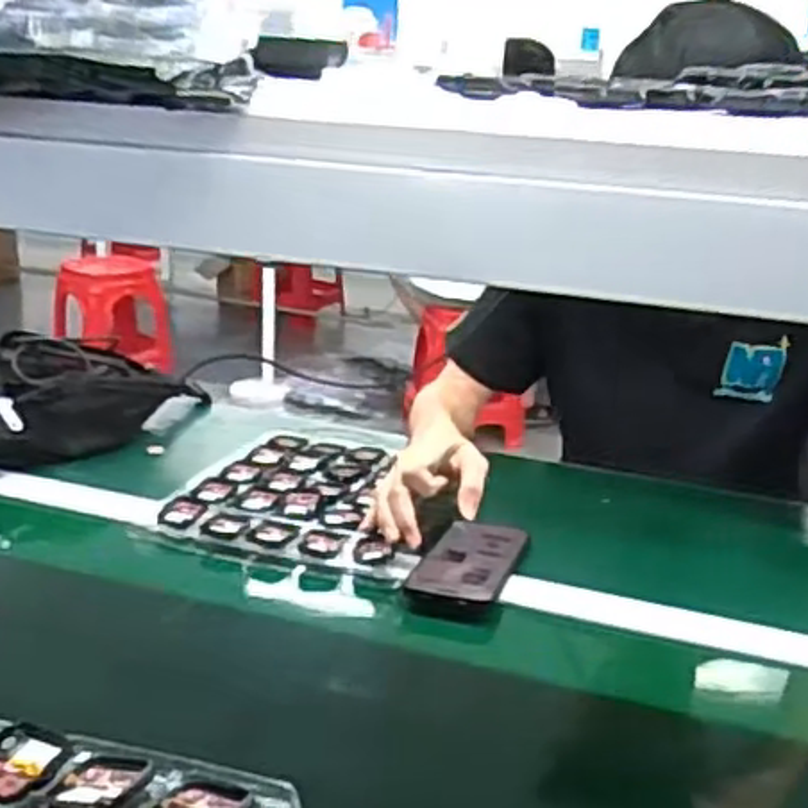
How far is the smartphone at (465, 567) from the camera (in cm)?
95.0
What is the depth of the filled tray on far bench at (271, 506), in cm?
108.4
